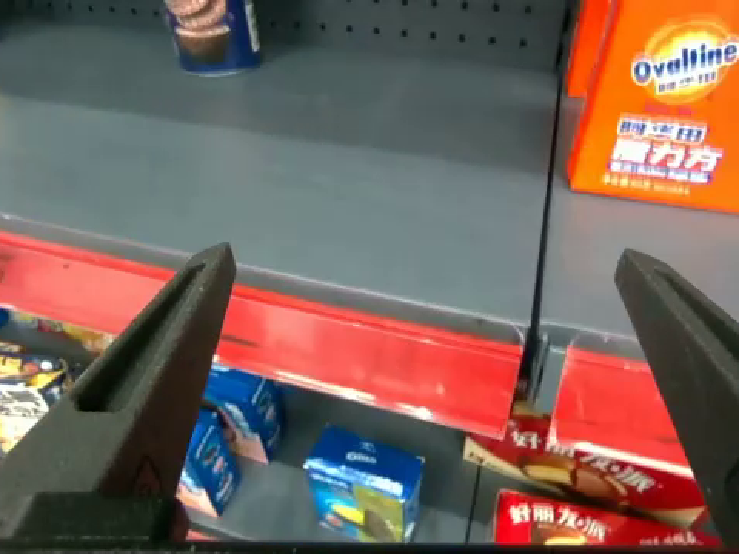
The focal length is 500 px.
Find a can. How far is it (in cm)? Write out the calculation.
Position in the image: (213, 23)
Edges: (173, 37), (257, 37)
Apparent size = 257 − 173 = 84 px
True size ≈ 5.7 cm
Distance from the camera = focal length × true size / apparent size = 500 × 5.7 / 84 = 33.9 cm
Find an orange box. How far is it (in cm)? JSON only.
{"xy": [736, 120], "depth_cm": 19.8}
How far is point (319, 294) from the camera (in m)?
0.193
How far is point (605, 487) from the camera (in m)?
0.455
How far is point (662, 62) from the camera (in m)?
0.191
